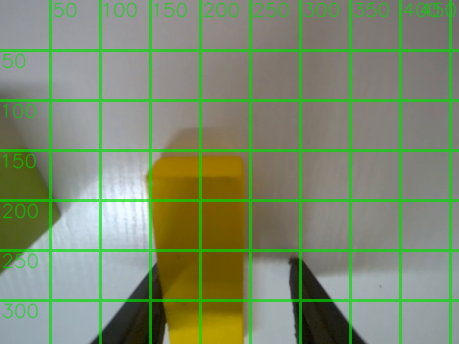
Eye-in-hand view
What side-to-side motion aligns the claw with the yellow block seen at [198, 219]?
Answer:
0.9 cm to the left.
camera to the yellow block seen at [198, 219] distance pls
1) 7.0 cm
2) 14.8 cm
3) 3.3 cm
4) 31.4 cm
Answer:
1)
